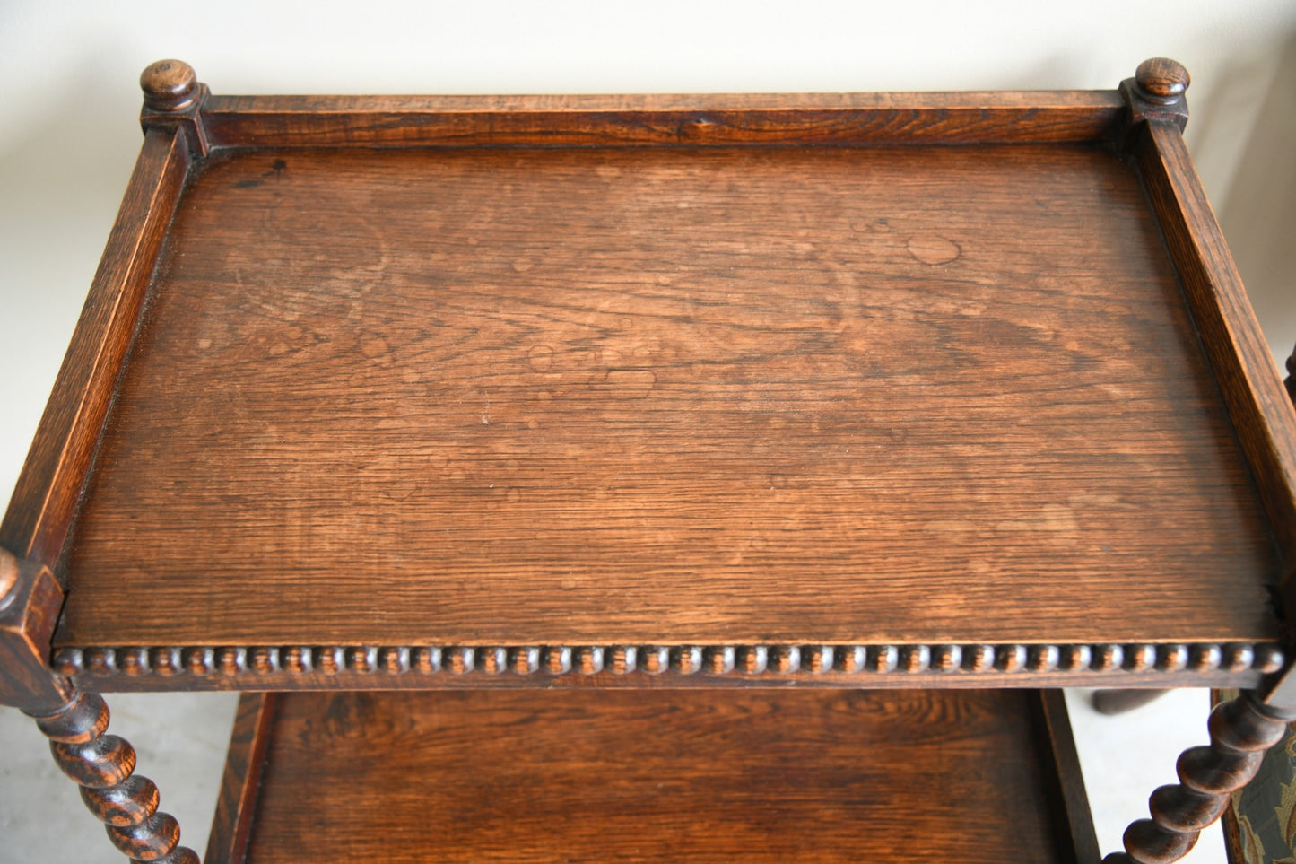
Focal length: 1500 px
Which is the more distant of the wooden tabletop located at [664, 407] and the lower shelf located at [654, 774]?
The lower shelf.

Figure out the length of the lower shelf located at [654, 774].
60.5 cm.

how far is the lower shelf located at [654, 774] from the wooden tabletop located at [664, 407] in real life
34.6 cm.

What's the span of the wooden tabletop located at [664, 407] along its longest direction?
61.5 cm.

